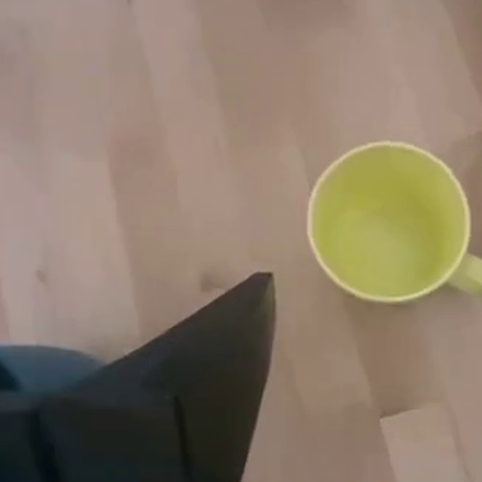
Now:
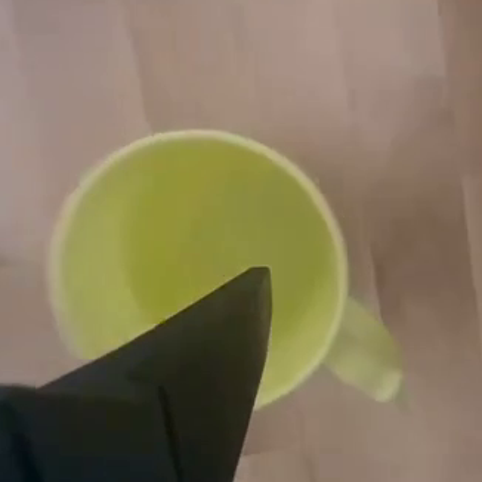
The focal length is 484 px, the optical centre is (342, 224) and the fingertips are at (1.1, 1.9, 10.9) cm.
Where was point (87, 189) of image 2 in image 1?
[315, 198]
